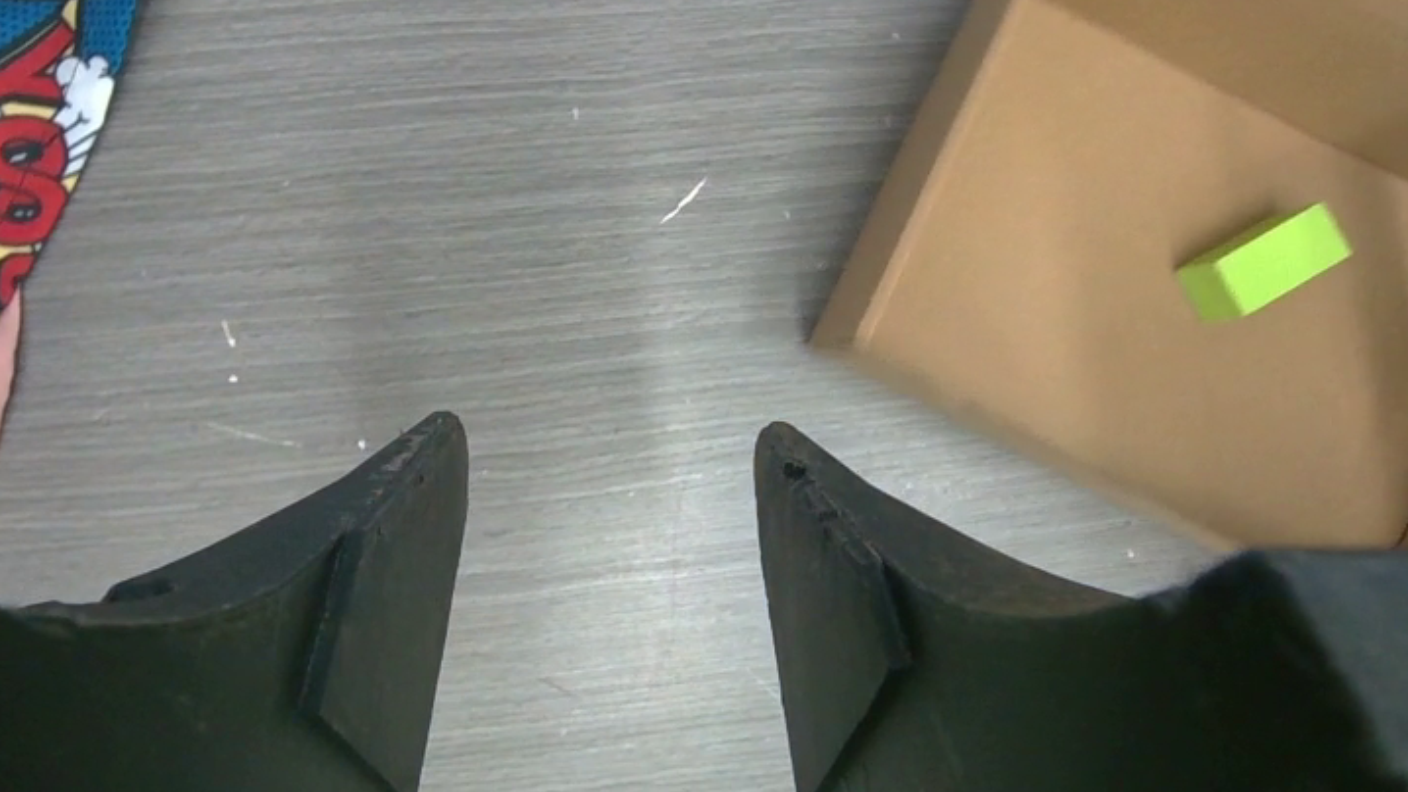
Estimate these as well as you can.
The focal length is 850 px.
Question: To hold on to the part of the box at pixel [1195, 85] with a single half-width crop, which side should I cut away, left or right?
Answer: left

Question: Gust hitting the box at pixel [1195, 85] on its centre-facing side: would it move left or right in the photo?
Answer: right

